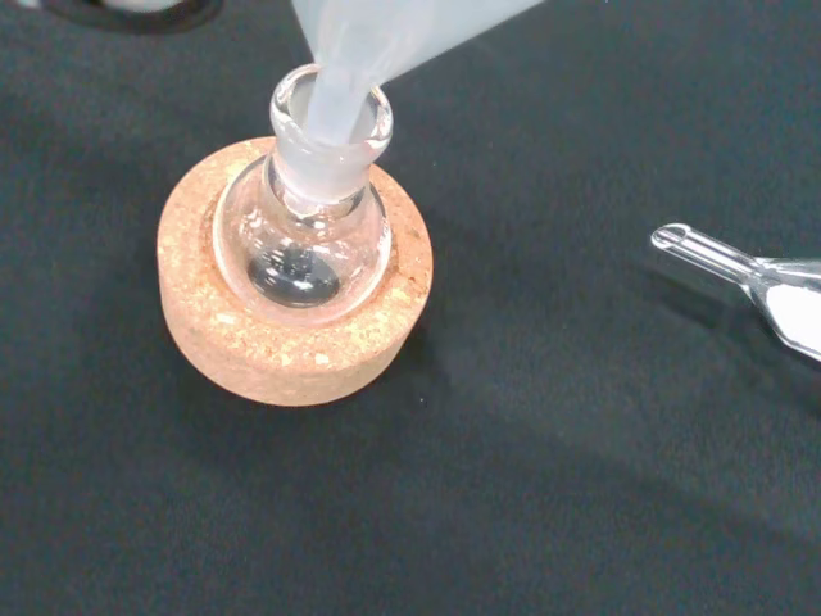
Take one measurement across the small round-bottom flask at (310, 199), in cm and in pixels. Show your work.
Actual size: about 4.3 cm
Opposite edges: (240, 173), (389, 228)
Size in the image = sqrt((389 - 240)^2 + (228 - 173)^2) = 159 px
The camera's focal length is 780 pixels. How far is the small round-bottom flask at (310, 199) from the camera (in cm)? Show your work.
Depth = focal length * actual size / size in the image = 780 * 4.3 / 159 = 21.1 cm
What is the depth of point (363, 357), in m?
0.214
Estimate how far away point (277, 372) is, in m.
0.209
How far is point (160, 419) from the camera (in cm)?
22.0
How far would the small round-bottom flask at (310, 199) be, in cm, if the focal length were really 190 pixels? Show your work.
Depth = focal length * actual size / size in the image = 190 * 4.3 / 159 = 5.1 cm
